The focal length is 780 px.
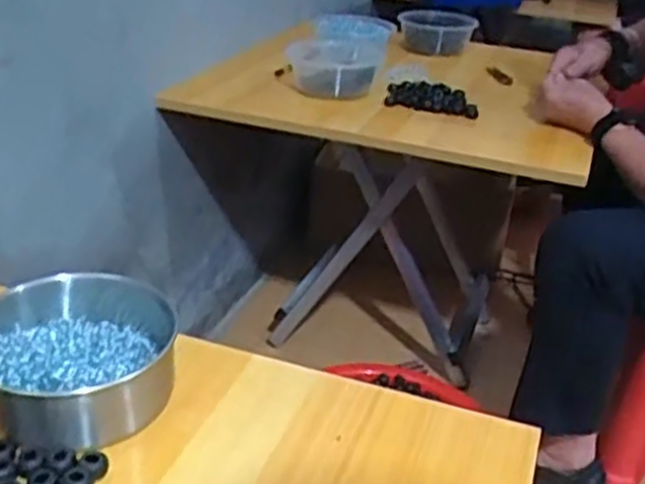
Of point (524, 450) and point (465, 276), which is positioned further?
point (465, 276)

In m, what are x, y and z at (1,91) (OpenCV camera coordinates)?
(-0.336, -0.158, 0.816)

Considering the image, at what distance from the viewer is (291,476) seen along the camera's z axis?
0.468 metres

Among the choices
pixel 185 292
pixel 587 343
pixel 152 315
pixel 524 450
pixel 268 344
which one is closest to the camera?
pixel 524 450

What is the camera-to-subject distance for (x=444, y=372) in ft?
4.722

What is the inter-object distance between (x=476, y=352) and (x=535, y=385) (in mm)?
389

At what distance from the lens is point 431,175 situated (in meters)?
1.464

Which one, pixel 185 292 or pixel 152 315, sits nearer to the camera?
pixel 152 315

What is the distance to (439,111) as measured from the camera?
1124 mm

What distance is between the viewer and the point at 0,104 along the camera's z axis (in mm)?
819

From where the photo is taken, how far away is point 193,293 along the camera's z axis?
1.312m

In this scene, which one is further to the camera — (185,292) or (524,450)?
(185,292)

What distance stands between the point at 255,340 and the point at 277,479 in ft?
3.254

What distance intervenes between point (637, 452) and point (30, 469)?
94.8 centimetres

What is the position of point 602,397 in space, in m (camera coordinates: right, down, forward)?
(0.389, 0.216, 1.071)

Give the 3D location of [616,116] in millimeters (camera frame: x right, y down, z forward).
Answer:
(396, -169, 1036)

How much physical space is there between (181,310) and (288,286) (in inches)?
16.42

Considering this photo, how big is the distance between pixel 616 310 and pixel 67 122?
0.716 m

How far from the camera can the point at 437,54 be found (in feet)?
4.702

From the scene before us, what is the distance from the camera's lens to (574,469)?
44.32 inches

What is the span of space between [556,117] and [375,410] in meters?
0.703

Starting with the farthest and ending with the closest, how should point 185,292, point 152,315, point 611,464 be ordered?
point 185,292
point 611,464
point 152,315

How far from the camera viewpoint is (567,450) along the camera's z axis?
3.601 feet
